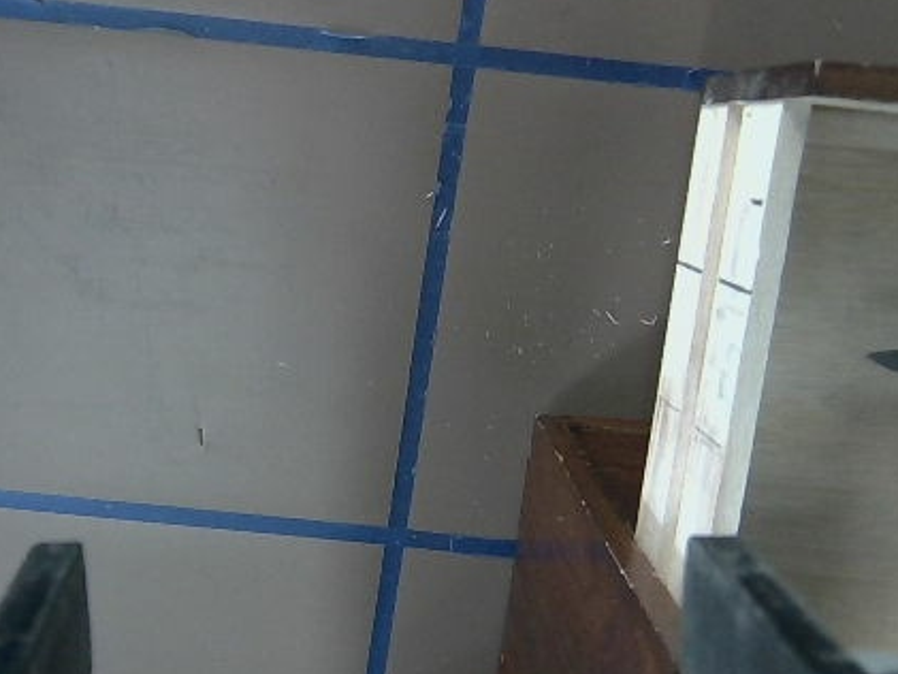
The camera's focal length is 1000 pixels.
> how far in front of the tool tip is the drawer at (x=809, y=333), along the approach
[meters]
0.192m.
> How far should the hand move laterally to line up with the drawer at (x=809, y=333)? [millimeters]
Right 156mm.
